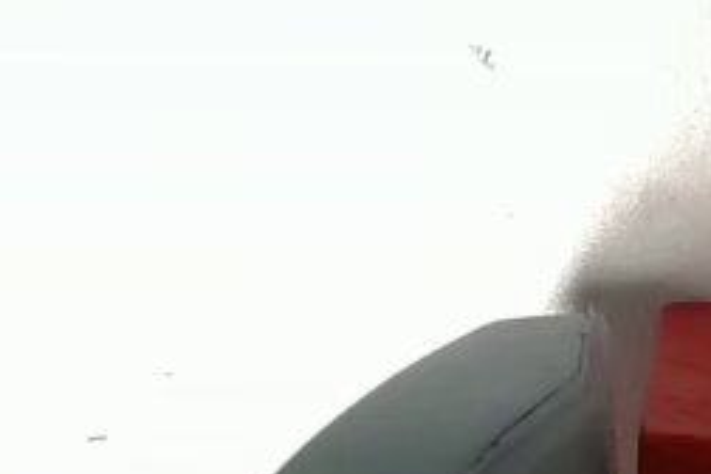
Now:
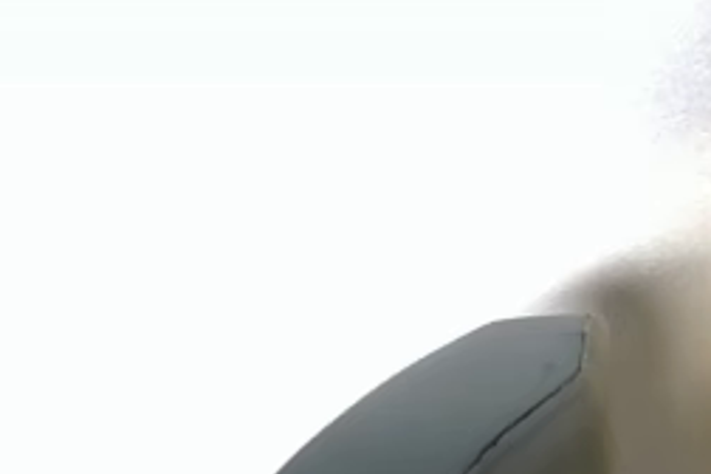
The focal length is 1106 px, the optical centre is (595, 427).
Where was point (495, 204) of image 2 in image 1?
out of view
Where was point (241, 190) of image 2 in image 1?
out of view
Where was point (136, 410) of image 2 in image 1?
out of view
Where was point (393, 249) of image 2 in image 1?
out of view
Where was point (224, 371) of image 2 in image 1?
out of view
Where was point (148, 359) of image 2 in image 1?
out of view
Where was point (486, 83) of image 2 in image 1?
out of view
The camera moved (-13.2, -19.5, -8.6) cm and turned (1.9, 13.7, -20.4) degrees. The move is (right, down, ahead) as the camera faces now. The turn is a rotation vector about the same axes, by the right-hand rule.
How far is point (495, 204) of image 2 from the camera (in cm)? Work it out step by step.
Same point in image 1: out of view, so can't triangulate
Depth by eye: about 15.4 cm
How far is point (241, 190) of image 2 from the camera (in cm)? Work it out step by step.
Same point in image 1: out of view, so can't triangulate
Depth by eye: about 15.5 cm
